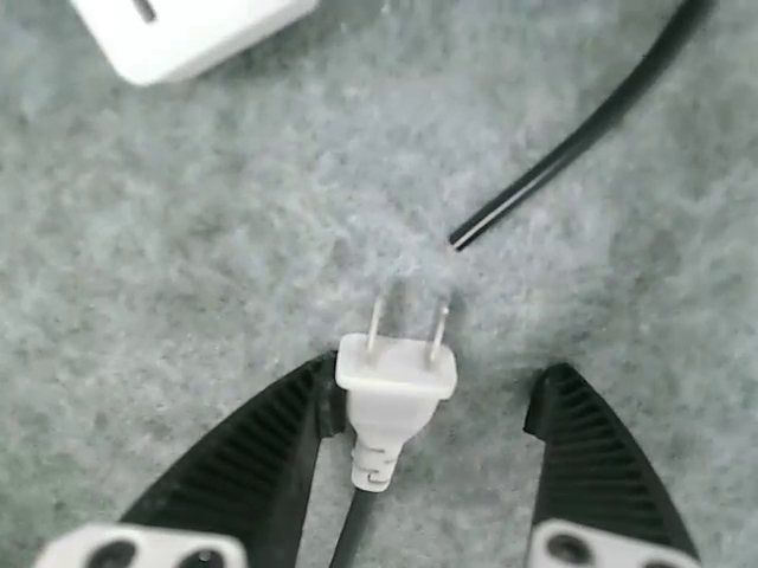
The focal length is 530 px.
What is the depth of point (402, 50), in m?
0.090
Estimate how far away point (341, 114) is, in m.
0.094
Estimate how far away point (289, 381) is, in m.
0.107
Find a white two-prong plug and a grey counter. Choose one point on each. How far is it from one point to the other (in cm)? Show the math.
White two-prong plug: at (393, 370), depth ~ 10.8 cm
Grey counter: at (179, 237), depth ~ 10.3 cm
Offset across the image ~ 4.9 cm
Depth offset = 10.8 - 10.3 = 0.5 cm
Straight-line distance = sqrt(offset across the image**2 + depth offset**2) = sqrt(4.9**2 + 0.5**2) = 4.9 cm
